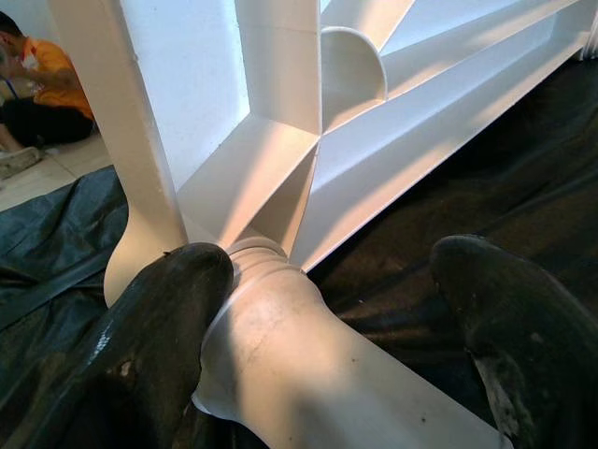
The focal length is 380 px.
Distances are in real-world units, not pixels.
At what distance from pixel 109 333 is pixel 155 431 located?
2.1cm

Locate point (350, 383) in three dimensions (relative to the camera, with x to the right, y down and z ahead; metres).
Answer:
(0.011, 0.035, 0.080)

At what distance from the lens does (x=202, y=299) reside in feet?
0.266

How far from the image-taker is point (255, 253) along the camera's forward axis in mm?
110

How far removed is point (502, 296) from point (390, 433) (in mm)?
35

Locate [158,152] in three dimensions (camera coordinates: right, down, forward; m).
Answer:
(-0.035, -0.016, 0.093)

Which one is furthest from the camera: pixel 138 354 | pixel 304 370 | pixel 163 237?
pixel 163 237

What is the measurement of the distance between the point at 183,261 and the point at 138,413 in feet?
0.098

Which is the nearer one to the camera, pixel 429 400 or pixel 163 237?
pixel 429 400

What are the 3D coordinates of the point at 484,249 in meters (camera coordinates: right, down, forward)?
(0.041, 0.007, 0.084)

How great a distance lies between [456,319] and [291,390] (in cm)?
4.3

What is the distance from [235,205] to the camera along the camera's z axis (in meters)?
0.117

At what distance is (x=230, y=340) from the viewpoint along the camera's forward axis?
92mm

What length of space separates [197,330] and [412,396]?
4.8cm

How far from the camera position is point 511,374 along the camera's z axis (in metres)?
0.067

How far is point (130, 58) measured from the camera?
7.8 cm

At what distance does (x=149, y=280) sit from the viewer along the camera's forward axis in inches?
2.91

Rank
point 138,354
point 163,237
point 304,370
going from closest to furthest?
point 138,354 → point 304,370 → point 163,237

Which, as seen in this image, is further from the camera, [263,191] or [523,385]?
[263,191]

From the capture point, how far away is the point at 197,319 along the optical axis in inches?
3.12

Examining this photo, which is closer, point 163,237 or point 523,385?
point 523,385

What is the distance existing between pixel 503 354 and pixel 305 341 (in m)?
0.042

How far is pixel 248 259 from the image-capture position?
0.350 feet
